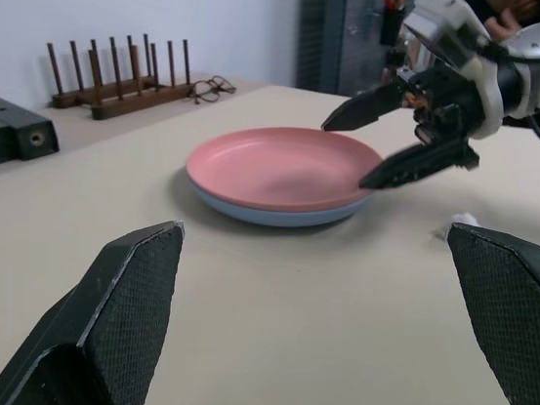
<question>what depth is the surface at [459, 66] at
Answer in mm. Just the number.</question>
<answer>258</answer>
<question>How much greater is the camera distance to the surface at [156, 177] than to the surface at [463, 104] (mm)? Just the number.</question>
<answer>117</answer>
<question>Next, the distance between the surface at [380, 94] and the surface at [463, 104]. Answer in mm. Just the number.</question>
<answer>76</answer>
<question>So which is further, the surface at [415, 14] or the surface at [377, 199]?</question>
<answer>surface at [377, 199]</answer>
